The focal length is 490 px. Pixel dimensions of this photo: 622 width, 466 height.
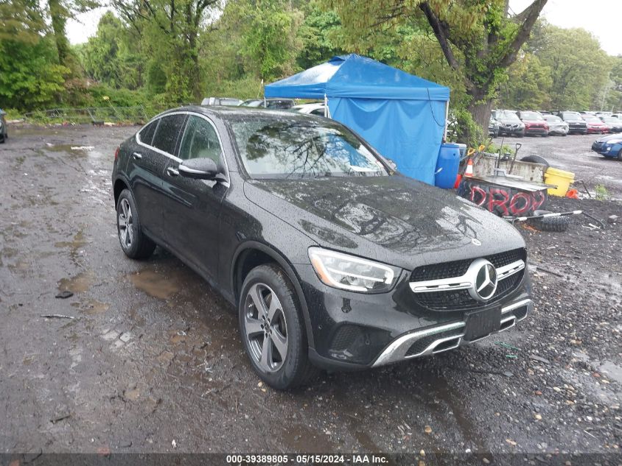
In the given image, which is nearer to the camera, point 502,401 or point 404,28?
point 502,401

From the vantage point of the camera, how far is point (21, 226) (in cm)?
652

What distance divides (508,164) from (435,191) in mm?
7459

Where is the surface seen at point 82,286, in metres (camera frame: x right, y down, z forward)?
(-2.20, 0.52, 4.66)

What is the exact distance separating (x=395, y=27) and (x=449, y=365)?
11182 mm

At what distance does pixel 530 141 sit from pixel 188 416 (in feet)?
91.2

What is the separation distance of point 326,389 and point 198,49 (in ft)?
94.6

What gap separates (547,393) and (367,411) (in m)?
1.29

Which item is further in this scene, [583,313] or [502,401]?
[583,313]

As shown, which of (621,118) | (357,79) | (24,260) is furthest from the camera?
(621,118)

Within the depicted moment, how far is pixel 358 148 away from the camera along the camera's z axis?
4.52 metres

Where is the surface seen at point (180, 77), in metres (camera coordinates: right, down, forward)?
(-7.60, -9.08, 28.38)

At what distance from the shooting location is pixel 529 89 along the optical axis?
45297 mm

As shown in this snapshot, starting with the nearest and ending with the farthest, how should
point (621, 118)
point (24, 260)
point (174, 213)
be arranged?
point (174, 213)
point (24, 260)
point (621, 118)

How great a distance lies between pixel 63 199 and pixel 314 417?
6972 mm

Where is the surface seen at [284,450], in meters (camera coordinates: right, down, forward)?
(-0.14, 1.20, 2.68)

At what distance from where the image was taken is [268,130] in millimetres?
4133

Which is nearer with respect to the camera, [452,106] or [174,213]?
[174,213]

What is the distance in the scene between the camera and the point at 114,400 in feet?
9.92

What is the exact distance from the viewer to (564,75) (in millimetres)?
51865

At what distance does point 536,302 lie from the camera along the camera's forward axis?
4.78 metres

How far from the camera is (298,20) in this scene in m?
35.1

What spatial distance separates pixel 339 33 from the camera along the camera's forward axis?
13.5 m
